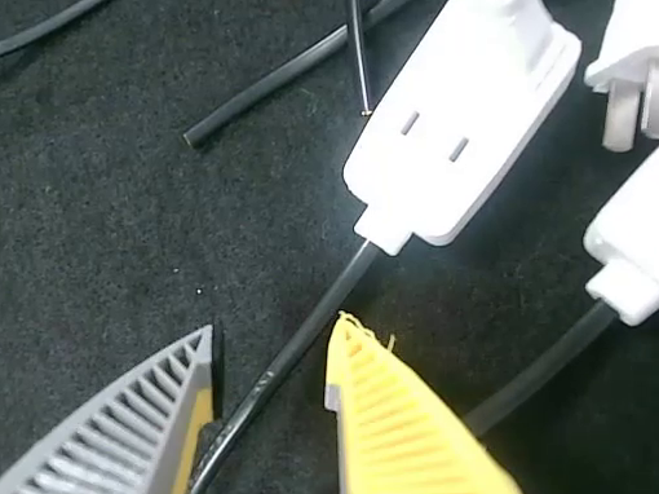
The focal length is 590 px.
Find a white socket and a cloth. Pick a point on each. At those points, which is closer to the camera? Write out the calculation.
White socket: pixel (463, 122), depth ≈ 12.4 cm
Cloth: pixel (1, 230), depth ≈ 18.5 cm
Depths: 12.4 < 18.5
Answer: white socket
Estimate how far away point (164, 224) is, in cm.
16.7
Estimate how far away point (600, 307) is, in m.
0.125
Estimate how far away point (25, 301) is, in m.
0.178
